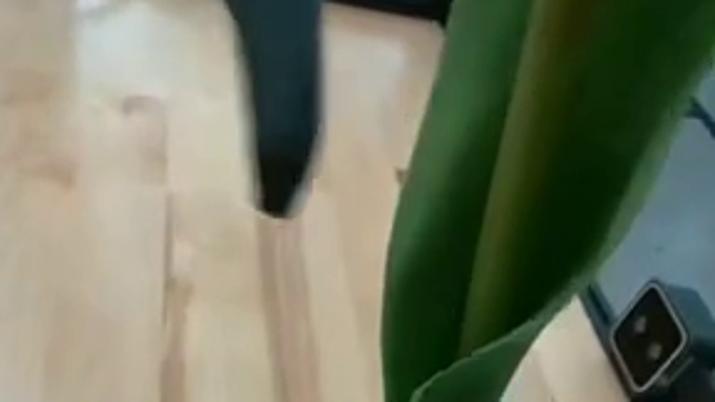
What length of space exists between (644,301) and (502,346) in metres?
0.36

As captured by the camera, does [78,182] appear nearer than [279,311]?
No

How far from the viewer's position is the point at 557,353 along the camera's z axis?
42.3cm

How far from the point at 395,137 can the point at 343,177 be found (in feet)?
0.24

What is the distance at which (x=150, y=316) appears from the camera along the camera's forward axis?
0.37 m

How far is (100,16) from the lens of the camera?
0.60 m

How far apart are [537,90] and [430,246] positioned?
21 millimetres

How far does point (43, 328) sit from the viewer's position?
34.7 centimetres

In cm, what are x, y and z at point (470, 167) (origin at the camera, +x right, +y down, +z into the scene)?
(1.1, -0.3, 8.0)

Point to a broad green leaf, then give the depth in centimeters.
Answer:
(577,117), 6.9 centimeters

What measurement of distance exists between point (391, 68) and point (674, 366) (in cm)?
35.3

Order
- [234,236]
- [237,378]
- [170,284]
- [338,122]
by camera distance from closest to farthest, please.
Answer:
1. [237,378]
2. [170,284]
3. [234,236]
4. [338,122]

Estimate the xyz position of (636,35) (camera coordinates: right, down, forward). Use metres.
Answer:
(0.022, -0.013, 0.065)

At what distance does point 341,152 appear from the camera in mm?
530

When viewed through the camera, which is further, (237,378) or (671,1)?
(237,378)

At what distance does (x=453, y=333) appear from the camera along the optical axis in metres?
0.08

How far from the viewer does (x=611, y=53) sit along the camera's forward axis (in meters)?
0.07

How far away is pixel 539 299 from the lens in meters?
0.08
